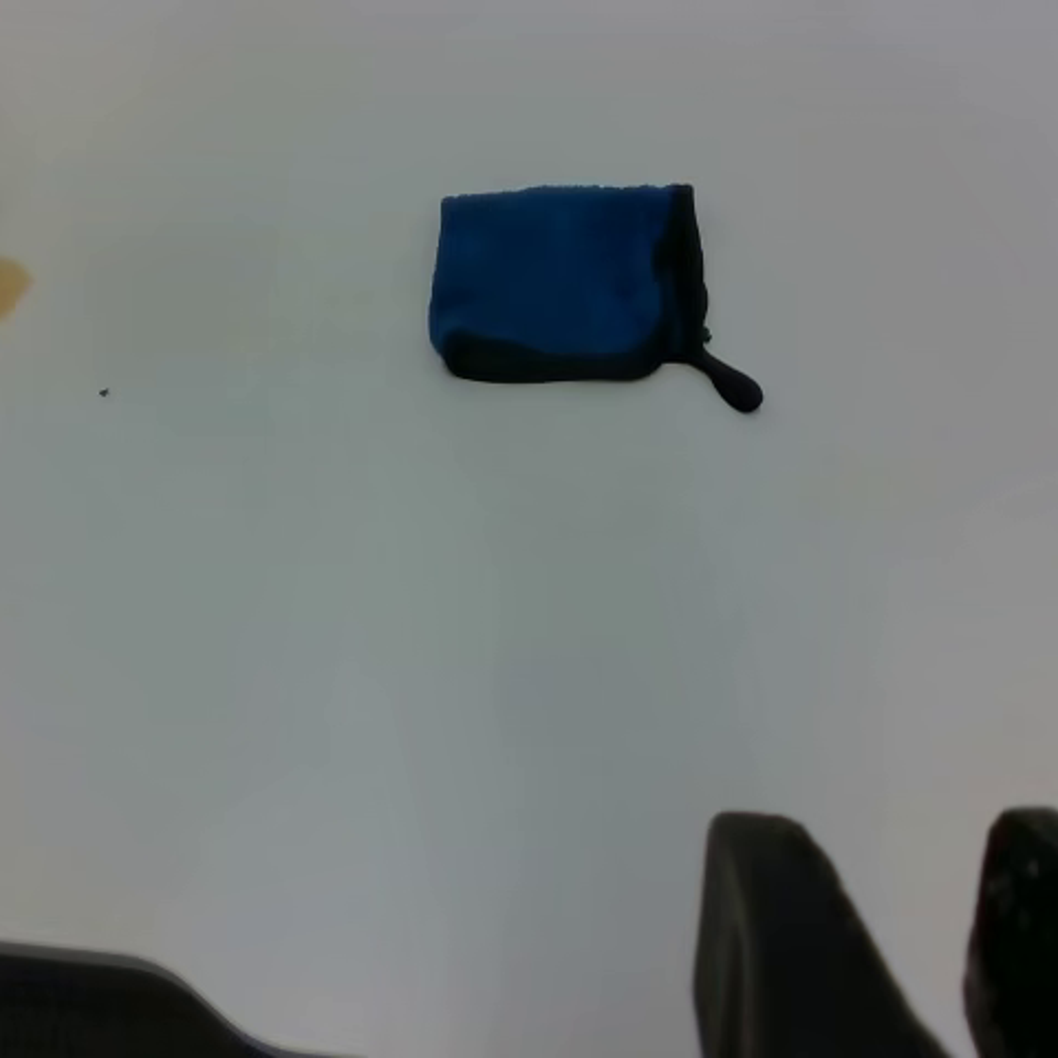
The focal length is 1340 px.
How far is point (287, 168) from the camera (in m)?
0.678
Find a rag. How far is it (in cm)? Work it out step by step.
Location: (569, 285)
Edges: (435, 266), (707, 298)
Size in the image = √((707 - 435)² + (298 - 266)²) = 274 px
Real size ≈ 12.6 cm
Depth = focal length × real size / size in the image = 1340 × 12.6 / 274 = 61.6 cm
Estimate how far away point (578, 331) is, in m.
0.606
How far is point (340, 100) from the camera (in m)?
0.706
